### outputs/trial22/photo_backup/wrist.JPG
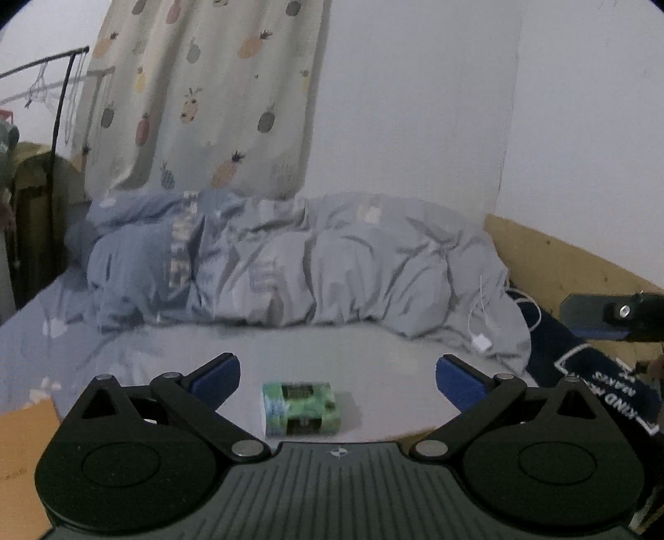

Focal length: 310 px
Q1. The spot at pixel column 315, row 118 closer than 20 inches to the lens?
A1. no

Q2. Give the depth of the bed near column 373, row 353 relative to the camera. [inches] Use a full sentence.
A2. The photo places the bed near column 373, row 353 at a depth of 31.3 inches.

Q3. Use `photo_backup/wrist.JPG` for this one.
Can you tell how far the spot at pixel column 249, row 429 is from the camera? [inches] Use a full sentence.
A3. From the lens, the spot at pixel column 249, row 429 is about 19.0 inches away.

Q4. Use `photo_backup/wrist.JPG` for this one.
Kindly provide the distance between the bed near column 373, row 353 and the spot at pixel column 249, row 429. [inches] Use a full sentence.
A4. A straight line from the bed near column 373, row 353 to the spot at pixel column 249, row 429 would be 15.9 inches long.

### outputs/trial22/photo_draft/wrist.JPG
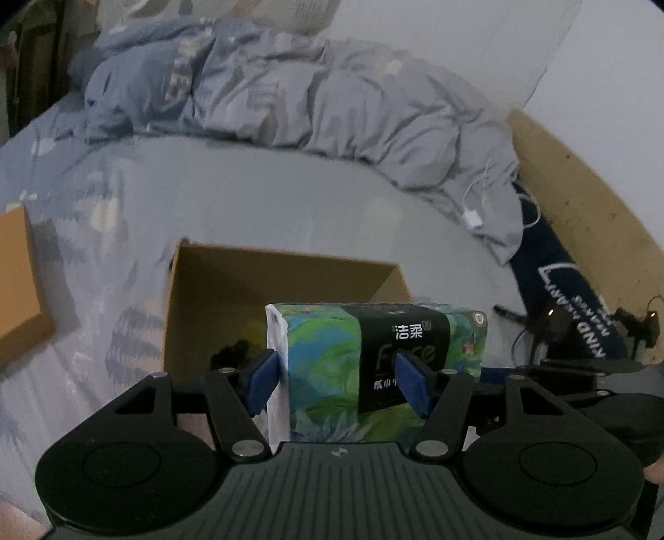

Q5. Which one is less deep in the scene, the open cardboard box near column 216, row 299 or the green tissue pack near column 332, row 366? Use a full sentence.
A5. Of the two, the open cardboard box near column 216, row 299 and the green tissue pack near column 332, row 366, the one nearest the camera is the green tissue pack.

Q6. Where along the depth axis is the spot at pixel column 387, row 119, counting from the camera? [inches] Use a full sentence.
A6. The photo places the spot at pixel column 387, row 119 at a depth of 32.1 inches.

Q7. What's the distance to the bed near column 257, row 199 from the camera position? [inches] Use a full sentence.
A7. The bed near column 257, row 199 has a depth from the camera of 23.0 inches.

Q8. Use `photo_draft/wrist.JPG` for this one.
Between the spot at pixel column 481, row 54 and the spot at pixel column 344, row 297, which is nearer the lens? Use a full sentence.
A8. Comparing the spot at pixel column 344, row 297 with the spot at pixel column 481, row 54, the nearer to the camera is the spot at pixel column 344, row 297.

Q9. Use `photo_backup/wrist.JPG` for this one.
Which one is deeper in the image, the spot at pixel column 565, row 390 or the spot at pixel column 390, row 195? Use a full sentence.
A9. Out of the spot at pixel column 390, row 195 and the spot at pixel column 565, row 390, the one further from the camera is the spot at pixel column 390, row 195.

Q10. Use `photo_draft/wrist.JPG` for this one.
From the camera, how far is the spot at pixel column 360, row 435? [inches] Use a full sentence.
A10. The spot at pixel column 360, row 435 is at a depth of 5.6 inches.

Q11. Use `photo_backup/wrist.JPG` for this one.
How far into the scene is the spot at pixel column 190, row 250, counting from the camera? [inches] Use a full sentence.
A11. Looking through the camera, the spot at pixel column 190, row 250 is about 31.9 inches away.

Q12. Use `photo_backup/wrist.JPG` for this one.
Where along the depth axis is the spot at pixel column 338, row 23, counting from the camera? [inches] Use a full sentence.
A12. The distance from the camera to the spot at pixel column 338, row 23 is 39.7 inches.

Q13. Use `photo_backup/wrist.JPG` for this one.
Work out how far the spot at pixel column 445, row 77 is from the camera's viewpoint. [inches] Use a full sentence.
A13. In camera coordinates, the spot at pixel column 445, row 77 has a depth of 47.0 inches.

